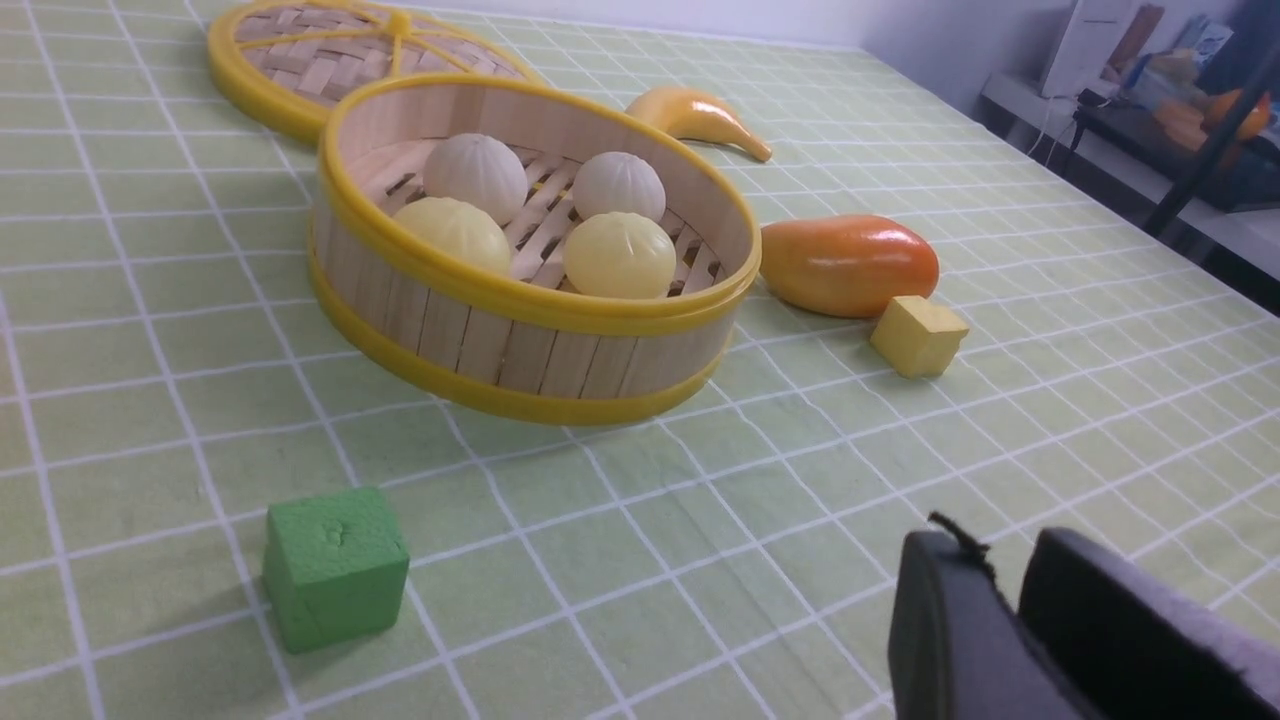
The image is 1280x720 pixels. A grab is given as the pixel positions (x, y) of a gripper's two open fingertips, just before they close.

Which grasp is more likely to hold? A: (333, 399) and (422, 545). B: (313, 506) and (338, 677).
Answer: B

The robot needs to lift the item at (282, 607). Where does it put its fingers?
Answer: [[235, 608], [418, 564]]

